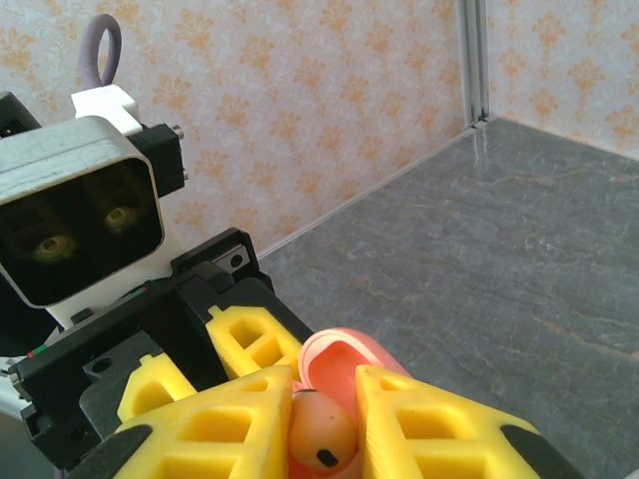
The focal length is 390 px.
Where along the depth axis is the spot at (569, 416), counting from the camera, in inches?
14.2 in

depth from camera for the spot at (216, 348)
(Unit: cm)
13.2 cm

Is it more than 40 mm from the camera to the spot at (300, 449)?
yes

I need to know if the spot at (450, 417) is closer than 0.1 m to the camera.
yes

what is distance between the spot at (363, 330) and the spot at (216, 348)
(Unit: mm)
391 mm

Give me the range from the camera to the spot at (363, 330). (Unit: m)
0.503 m

